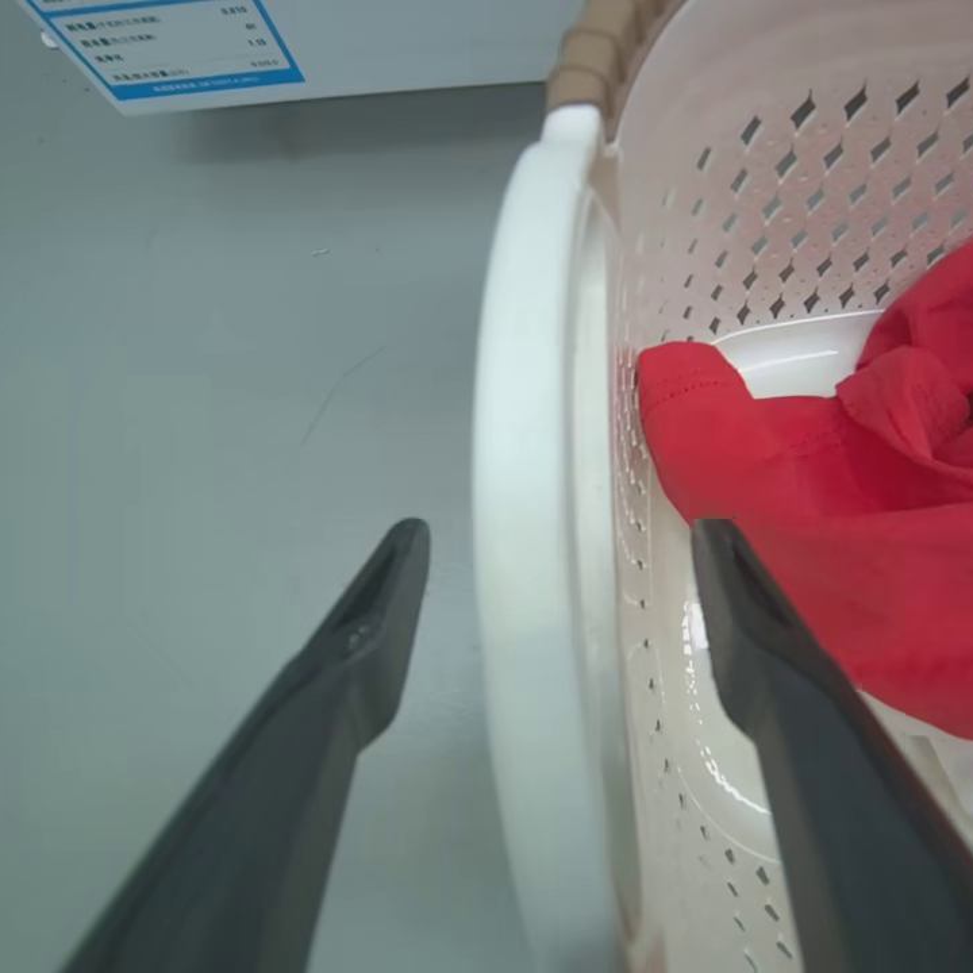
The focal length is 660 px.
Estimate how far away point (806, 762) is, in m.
0.07
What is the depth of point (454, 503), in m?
0.25
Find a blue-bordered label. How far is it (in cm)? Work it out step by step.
Pixel: (165, 49)
Opposite edges: (70, 50), (288, 50)
Apparent size = 288 - 70 = 218 px
Physical size ≈ 7.3 cm
Depth = focal length × physical size / apparent size = 660 × 7.3 / 218 = 22.1 cm
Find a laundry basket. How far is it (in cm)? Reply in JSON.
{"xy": [791, 139], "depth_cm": 15.2}
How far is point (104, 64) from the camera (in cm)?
21.4
